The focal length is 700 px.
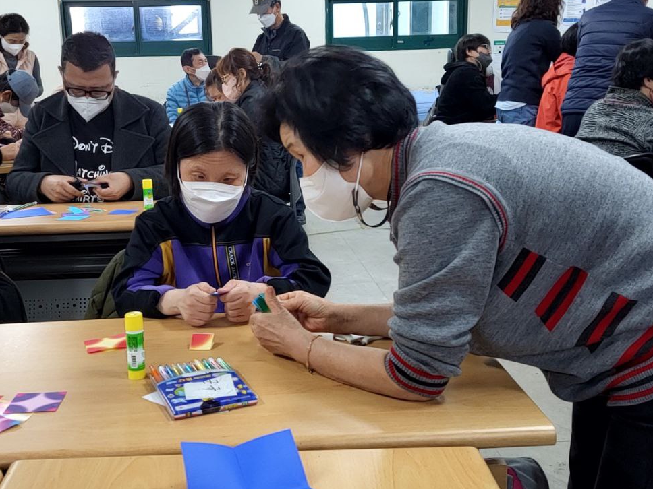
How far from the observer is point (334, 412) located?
1.18m

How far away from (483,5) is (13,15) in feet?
18.7

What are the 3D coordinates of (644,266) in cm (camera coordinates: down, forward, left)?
(3, 110, -48)

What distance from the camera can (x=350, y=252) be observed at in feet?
15.9

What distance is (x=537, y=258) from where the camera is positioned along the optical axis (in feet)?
3.52

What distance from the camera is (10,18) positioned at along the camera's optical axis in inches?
216

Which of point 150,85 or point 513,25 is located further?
point 150,85

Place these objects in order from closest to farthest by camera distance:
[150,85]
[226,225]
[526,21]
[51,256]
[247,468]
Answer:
[247,468]
[226,225]
[51,256]
[526,21]
[150,85]

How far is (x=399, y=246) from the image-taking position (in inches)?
42.8

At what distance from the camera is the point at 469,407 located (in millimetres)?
1203

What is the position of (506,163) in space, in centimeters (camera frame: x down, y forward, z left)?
(-12, 105, -27)

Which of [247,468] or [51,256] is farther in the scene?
[51,256]

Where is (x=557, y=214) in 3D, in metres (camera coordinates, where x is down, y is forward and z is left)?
(-0.04, 1.06, -0.34)

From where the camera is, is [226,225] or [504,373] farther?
[226,225]

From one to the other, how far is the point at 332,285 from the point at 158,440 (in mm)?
3140

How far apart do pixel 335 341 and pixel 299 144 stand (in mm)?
384

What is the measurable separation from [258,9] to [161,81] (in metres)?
3.27

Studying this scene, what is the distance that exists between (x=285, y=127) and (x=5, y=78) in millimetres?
4504

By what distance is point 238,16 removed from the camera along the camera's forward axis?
8.50 m

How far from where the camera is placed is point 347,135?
112 cm

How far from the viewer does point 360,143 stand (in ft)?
3.69

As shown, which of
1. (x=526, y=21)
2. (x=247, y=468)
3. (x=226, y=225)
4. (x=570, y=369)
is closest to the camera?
(x=247, y=468)

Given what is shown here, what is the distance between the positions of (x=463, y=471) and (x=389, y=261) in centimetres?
365
